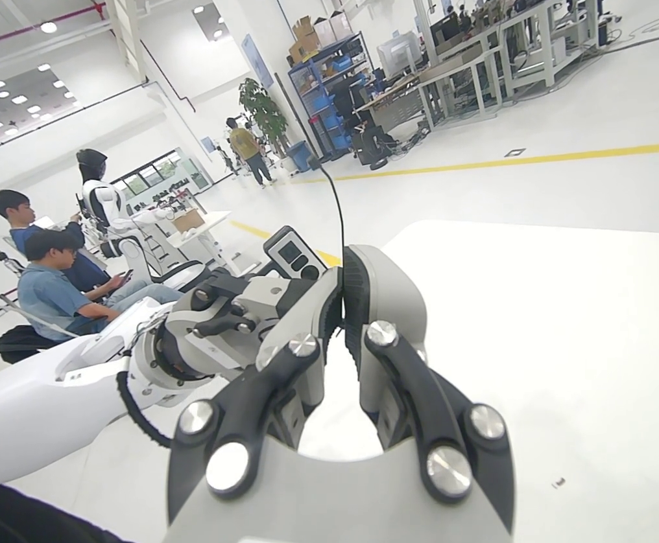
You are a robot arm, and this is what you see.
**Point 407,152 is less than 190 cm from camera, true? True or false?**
False.

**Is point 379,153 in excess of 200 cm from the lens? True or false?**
True.

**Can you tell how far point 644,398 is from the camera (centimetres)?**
27 cm.

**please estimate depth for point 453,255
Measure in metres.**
0.57 m.

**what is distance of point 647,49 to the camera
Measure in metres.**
2.64 m.

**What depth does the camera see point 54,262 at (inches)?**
79 in.

